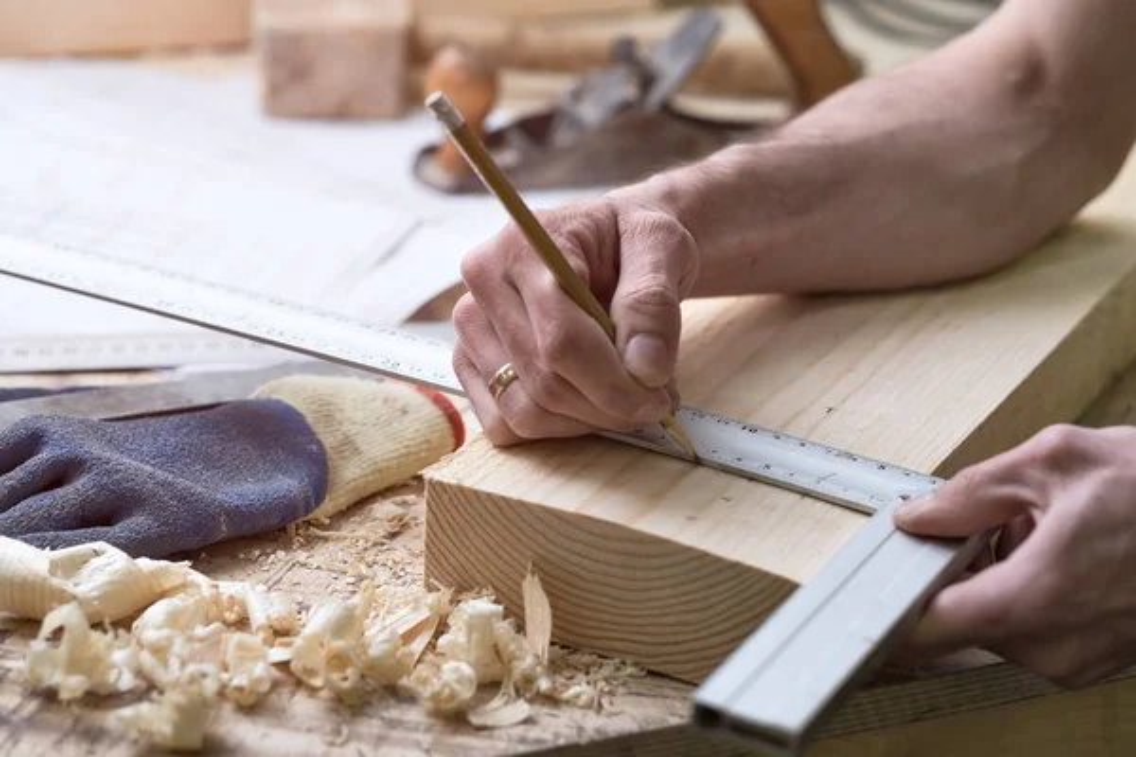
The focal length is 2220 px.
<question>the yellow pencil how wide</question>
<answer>7 millimetres</answer>
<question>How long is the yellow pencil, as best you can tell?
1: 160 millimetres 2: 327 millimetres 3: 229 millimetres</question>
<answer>1</answer>
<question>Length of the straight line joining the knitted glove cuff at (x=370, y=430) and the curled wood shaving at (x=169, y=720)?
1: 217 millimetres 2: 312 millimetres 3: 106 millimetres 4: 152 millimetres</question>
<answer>1</answer>
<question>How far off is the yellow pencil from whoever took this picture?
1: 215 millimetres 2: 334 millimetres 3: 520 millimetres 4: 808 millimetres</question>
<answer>4</answer>
